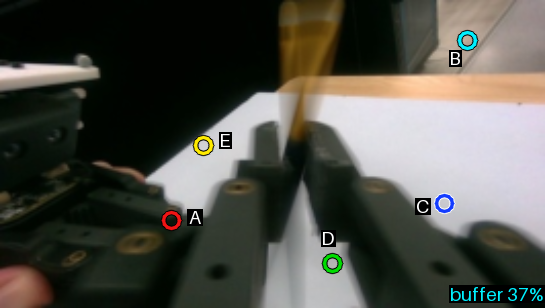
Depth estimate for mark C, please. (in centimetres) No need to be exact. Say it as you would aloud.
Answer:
Twenty-two centimetres.
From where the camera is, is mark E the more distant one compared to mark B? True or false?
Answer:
False.
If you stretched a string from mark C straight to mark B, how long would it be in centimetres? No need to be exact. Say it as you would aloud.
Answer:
Two hundred twenty-two centimetres.
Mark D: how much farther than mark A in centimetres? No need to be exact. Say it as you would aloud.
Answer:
Nine centimetres.
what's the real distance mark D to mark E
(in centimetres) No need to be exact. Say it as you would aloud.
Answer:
Thirty centimetres.
